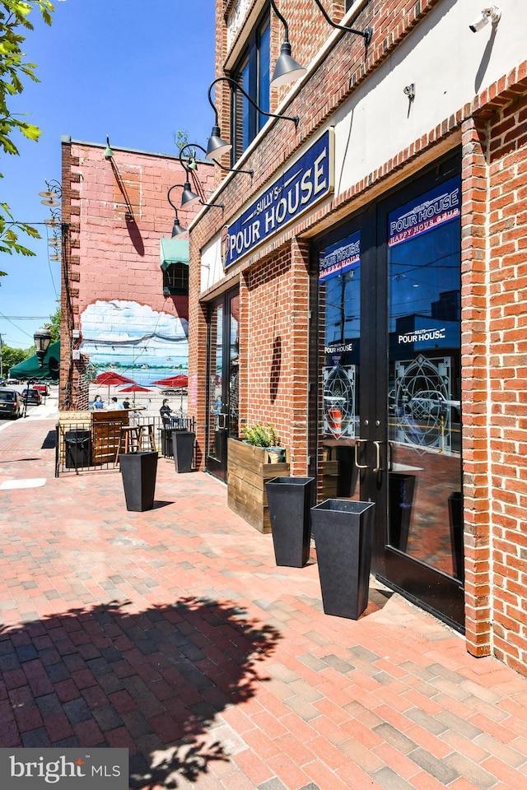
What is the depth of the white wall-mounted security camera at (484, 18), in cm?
307.8
